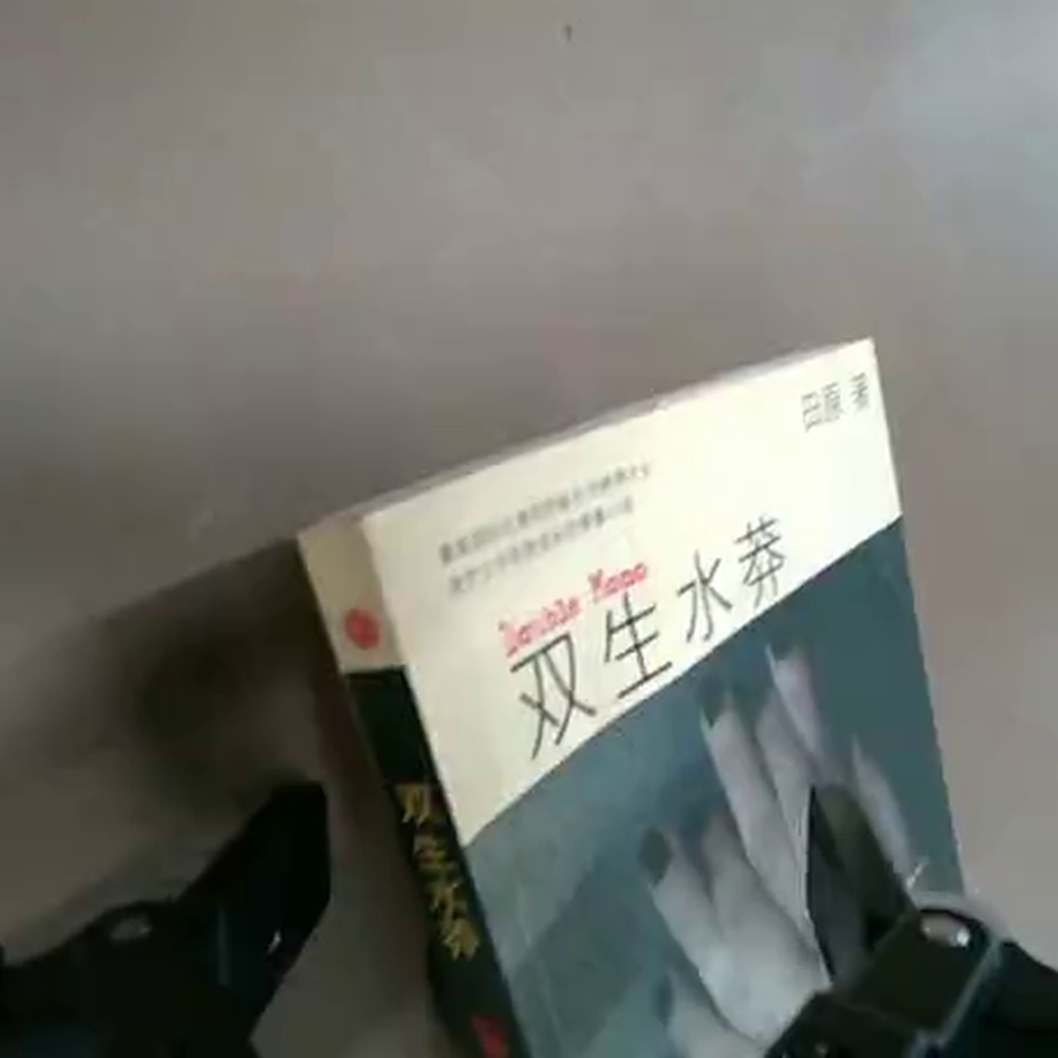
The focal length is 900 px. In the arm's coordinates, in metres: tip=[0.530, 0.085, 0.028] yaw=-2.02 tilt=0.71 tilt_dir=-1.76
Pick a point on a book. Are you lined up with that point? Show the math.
Book: at (672, 714)
Where the gripper would land if it went straight down: (572, 806)
Error right in the image ≈ 0.023 m
Error up in the image ≈ 0.014 m
Image right, in the arm's axes = (cos(yaw), sin(yaw)) = (cos(-2.02), sin(-2.02)) = (-0.434, -0.901)
Image up, in the arm's axes = (-sin(yaw), cos(yaw)) = (0.901, -0.434)
Move = error right × image right + error up × image up = 0.023 × (-0.434, -0.901) + 0.014 × (0.901, -0.434) = (0.003, -0.027) m
Goal = tip + move = (0.530, 0.085) + (0.003, -0.027) = (0.533, 0.058) m
Distance to move = √(0.003² + (-0.027)²) = 0.027 m
Lined up (within 0.02 m)? 0.027 ≥ 0.02, so no
